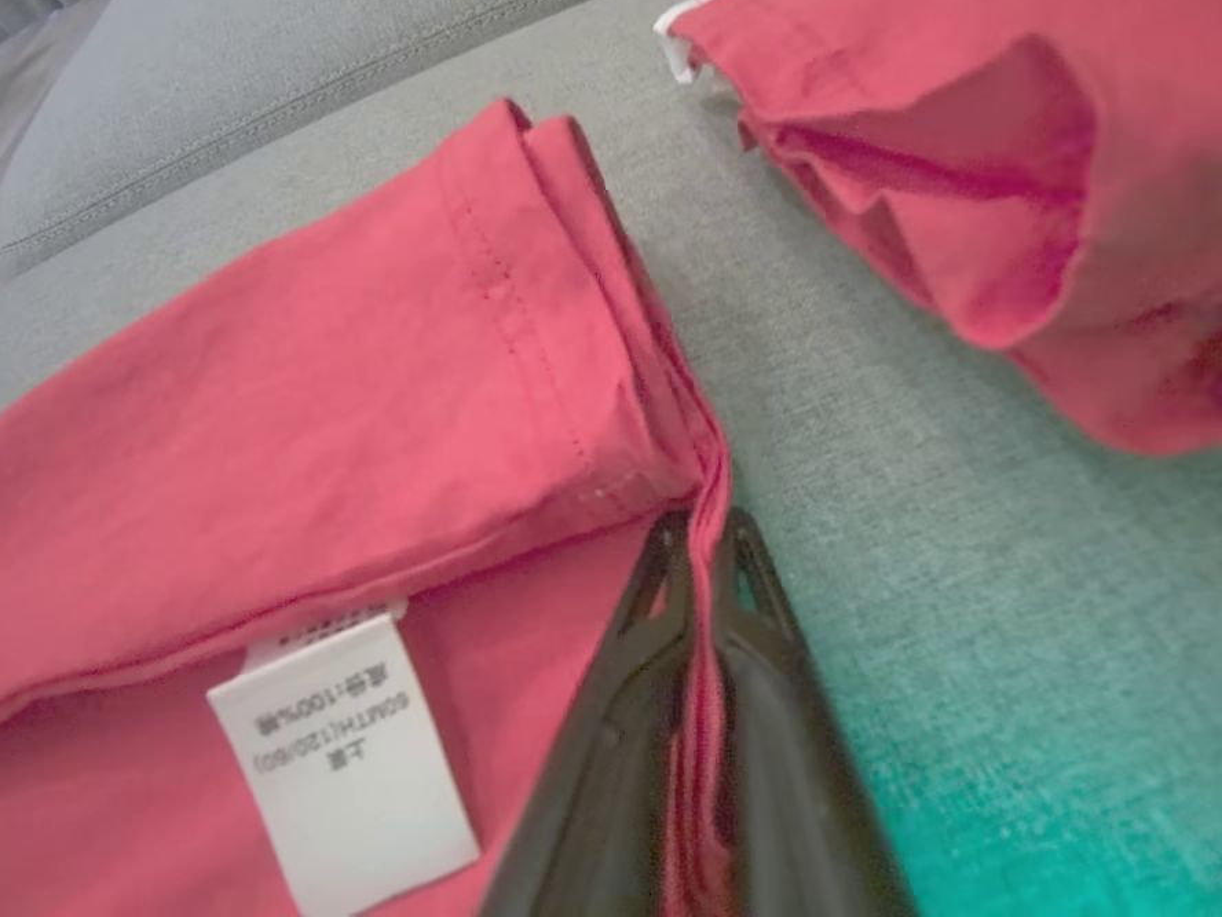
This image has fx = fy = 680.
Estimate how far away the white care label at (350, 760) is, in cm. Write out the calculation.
Physical span ≈ 2.6 cm
Opposite edges: (256, 800), (434, 726)
Span in pixels = √((434 - 256)² + (800 - 726)²) = 193 px
Depth = focal length · physical span / span in pixels = 680 · 2.6 / 193 = 9.2 cm
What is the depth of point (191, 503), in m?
0.11
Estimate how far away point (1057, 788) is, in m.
0.08
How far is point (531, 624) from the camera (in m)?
0.10
